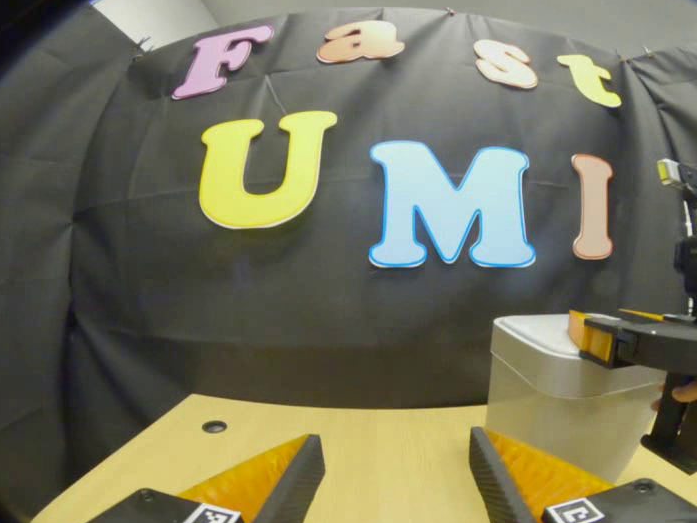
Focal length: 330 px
Q: From where this photo was taken, how far away is the point at 392,420?
A: roughly 63.8 cm
Q: Work out whether the point at 569,112 or the point at 145,463 is the more distant one.
A: the point at 569,112
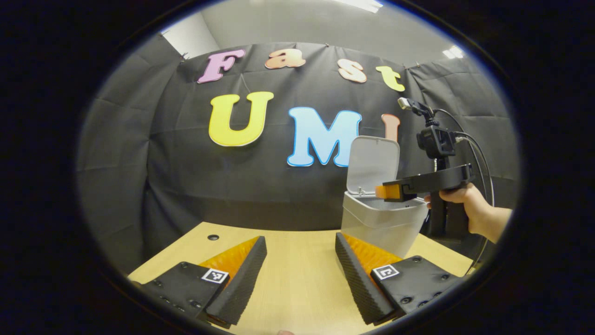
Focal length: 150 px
Q: From where this photo was taken, how far away is the point at 344,70?
A: roughly 72.6 cm
Q: Work out whether the point at 231,120 or the point at 359,163 is the more distant one.
A: the point at 231,120
